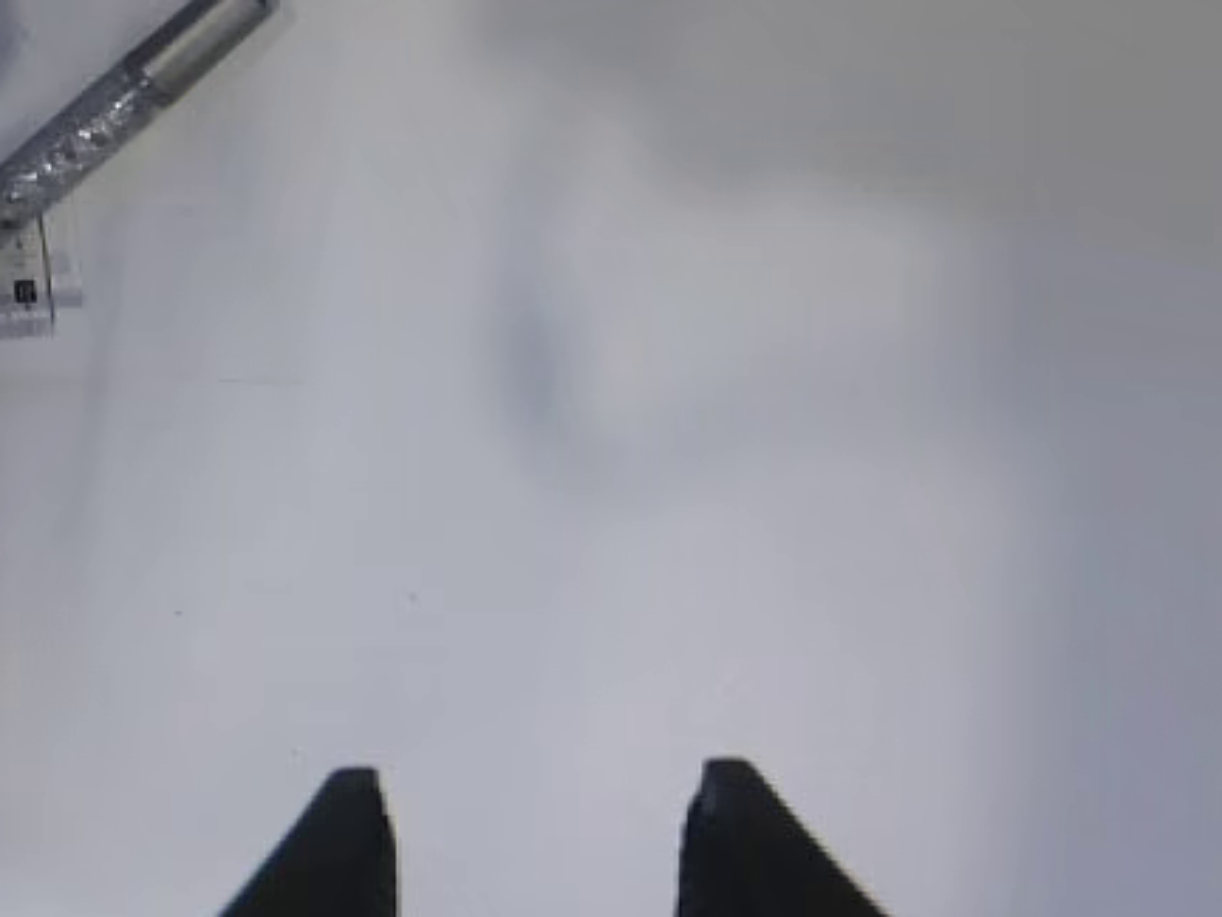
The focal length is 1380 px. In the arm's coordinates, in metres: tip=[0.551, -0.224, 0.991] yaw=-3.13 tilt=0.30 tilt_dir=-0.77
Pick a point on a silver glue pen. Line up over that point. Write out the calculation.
Silver glue pen: at (224, 15)
Spot straight below the gripper: (694, 441)
Gap right in the image ≈ -0.106 m
Gap up in the image ≈ 0.091 m
Image right, in the arm's axes = (cos(yaw), sin(yaw)) = (cos(-3.13), sin(-3.13)) = (-1.000, -0.012)
Image up, in the arm's axes = (-sin(yaw), cos(yaw)) = (0.012, -1.000)
Move = gap right * image right + gap up * image up = -0.106 * (-1.000, -0.012) + 0.091 * (0.012, -1.000) = (0.107, -0.090) m
Goal = tip + move = (0.551, -0.224) + (0.107, -0.090) = (0.658, -0.314) m
Length of the move = sqrt(0.107^2 + (-0.090)^2) = 0.140 m
Lined up already (within 0.02 m)? 0.140 >= 0.02, so no
